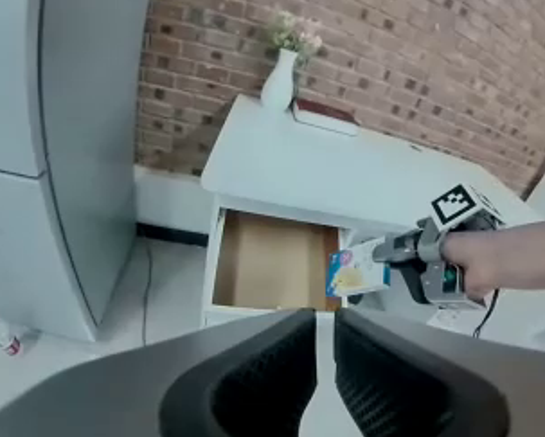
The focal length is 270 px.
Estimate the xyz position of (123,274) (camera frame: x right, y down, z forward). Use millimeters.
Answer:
(-768, 294, 1377)

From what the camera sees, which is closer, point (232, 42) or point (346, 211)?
point (346, 211)

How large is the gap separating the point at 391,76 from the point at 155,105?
1171 mm

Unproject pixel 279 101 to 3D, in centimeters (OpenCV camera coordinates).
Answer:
(1.8, -49.5, 108.8)

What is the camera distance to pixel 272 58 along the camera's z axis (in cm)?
109.9

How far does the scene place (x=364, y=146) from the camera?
1.057m

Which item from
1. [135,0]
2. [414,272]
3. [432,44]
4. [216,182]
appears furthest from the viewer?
[432,44]

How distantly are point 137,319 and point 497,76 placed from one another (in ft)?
7.560

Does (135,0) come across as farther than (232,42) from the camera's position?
No

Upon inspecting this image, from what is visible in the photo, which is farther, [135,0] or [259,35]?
[259,35]

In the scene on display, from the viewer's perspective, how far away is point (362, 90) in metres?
1.185

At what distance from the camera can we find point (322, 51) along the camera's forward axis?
107.8 centimetres

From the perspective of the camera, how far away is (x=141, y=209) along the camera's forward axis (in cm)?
152.8

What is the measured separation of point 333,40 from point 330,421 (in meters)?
1.677

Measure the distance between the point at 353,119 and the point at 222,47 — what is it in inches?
27.03

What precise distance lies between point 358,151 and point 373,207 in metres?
0.351

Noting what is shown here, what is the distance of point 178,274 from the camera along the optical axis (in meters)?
1.479

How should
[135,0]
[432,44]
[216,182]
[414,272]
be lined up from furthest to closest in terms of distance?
1. [432,44]
2. [135,0]
3. [216,182]
4. [414,272]

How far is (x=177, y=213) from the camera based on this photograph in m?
1.550

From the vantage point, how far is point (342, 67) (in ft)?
3.673

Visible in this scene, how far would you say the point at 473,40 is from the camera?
3.227ft

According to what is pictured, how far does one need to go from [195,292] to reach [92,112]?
0.956 meters

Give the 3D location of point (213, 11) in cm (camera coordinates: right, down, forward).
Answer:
(-29.7, -86.8, 98.0)
